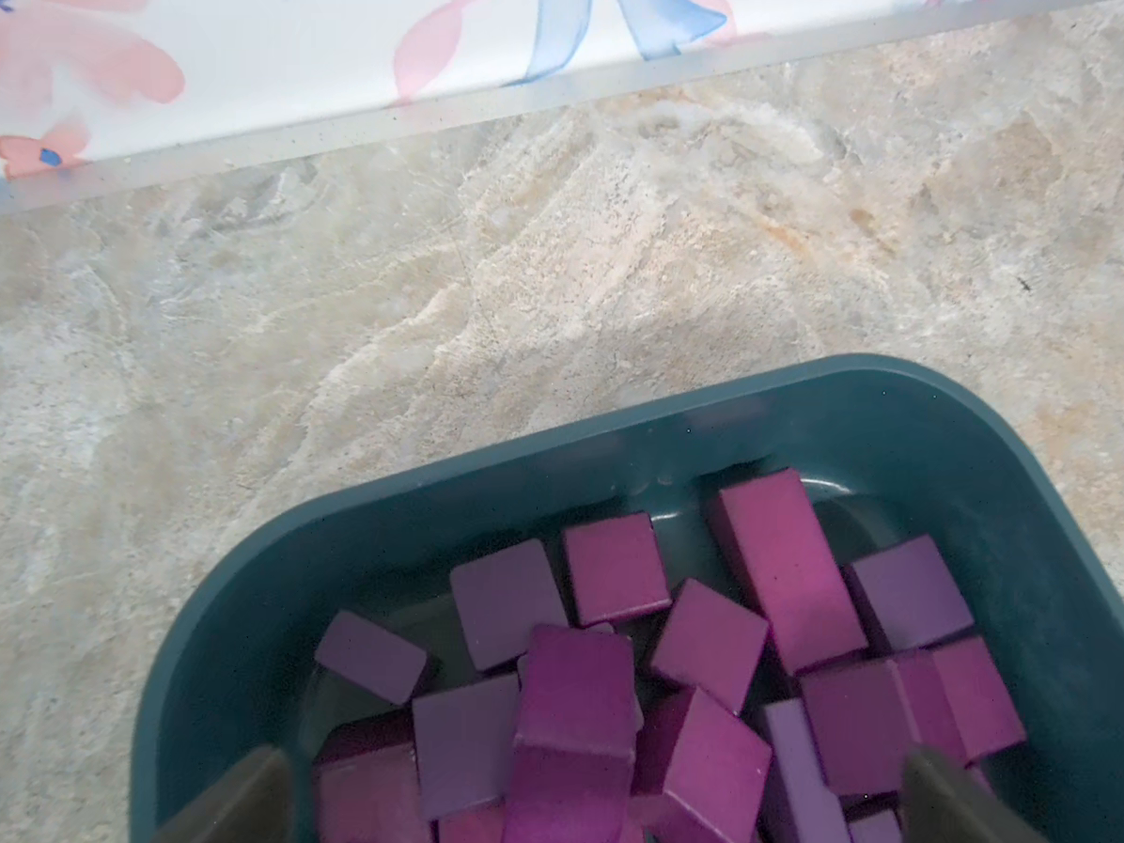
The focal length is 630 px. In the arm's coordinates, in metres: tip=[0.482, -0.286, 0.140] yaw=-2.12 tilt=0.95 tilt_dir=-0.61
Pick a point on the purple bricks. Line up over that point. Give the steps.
Purple bricks: at (774, 561)
Spot straight below the gripper: (578, 764)
Gap right in the picture: about 0.064 m
Gap up in the picture: about 0.054 m
Picture right, in the arm's axes = (cos(yaw), sin(yaw)) = (cos(-2.12), sin(-2.12)) = (-0.522, -0.853)
Picture up, in the arm's axes = (-sin(yaw), cos(yaw)) = (0.853, -0.522)
Move = gap right * picture right + gap up * picture up = 0.064 * (-0.522, -0.853) + 0.054 * (0.853, -0.522) = (0.013, -0.083) m
Target = tip + move = (0.482, -0.286) + (0.013, -0.083) = (0.495, -0.369) m
Distance to move = sqrt(0.013^2 + (-0.083)^2) = 0.084 m
Lined up already (within 0.02 m)? 0.084 >= 0.02, so no
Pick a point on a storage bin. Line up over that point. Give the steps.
Storage bin: at (1078, 541)
Spot straight below the gripper: (578, 764)
Gap right in the picture: about 0.137 m
Gap up in the picture: about 0.051 m
Picture right, in the arm's axes = (cos(yaw), sin(yaw)) = (cos(-2.12), sin(-2.12)) = (-0.522, -0.853)
Picture up, in the arm's axes = (-sin(yaw), cos(yaw)) = (0.853, -0.522)
Move = gap right * picture right + gap up * picture up = 0.137 * (-0.522, -0.853) + 0.051 * (0.853, -0.522) = (-0.028, -0.143) m
Target = tip + move = (0.482, -0.286) + (-0.028, -0.143) = (0.454, -0.429) m
Distance to move = sqrt((-0.028)^2 + (-0.143)^2) = 0.146 m
Lined up already (within 0.02 m)? 0.146 >= 0.02, so no
